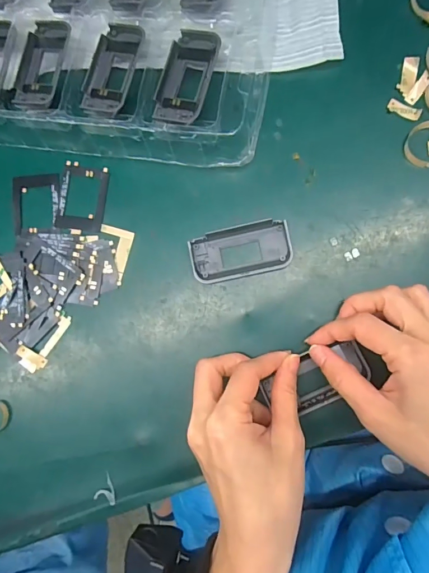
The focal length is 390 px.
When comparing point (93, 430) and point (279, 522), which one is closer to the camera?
point (279, 522)

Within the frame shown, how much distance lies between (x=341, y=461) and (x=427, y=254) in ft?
0.71

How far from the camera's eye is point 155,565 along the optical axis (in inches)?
9.04

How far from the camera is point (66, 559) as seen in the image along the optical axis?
510 mm

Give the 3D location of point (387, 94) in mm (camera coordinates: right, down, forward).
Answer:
(132, -146, 297)

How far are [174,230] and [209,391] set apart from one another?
0.13m

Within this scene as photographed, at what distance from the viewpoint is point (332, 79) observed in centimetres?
29.7

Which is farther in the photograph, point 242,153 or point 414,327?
point 242,153

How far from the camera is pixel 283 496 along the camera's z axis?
0.733 feet

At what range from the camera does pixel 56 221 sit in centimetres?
32.1

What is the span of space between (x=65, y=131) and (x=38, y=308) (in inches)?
5.69

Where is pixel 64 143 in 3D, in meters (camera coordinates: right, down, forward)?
(-0.122, -0.117, 0.319)

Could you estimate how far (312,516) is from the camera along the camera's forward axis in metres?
0.29

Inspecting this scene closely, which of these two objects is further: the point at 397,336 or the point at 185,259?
the point at 185,259

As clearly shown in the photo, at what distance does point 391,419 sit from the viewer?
9.46 inches

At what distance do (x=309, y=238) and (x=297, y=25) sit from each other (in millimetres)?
168

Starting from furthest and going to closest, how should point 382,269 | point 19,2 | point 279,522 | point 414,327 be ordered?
1. point 19,2
2. point 382,269
3. point 414,327
4. point 279,522

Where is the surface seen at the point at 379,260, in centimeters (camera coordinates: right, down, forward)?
(12.3, -1.9, 29.2)

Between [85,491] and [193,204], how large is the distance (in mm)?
238

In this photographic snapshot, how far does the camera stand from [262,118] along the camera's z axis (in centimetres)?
30.0

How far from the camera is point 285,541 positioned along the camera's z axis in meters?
0.22

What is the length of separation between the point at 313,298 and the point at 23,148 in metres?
0.27

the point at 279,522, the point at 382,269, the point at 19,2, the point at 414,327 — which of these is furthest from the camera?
the point at 19,2
